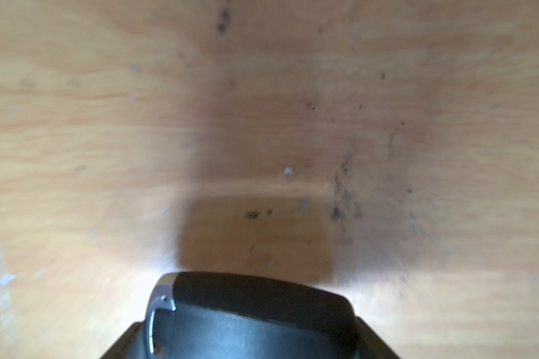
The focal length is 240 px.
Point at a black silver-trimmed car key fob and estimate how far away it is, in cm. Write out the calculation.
Pixel: (240, 333)
Edges: (147, 323), (357, 344)
Span in the image = sqrt((357 - 147)^2 + (344 - 323)^2) = 211 px
True span ≈ 7.0 cm
Distance from the camera = focal length * true span / span in the image = 240 * 7.0 / 211 = 8.0 cm
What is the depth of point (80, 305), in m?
0.127
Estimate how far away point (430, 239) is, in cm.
9.8
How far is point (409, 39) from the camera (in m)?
0.080
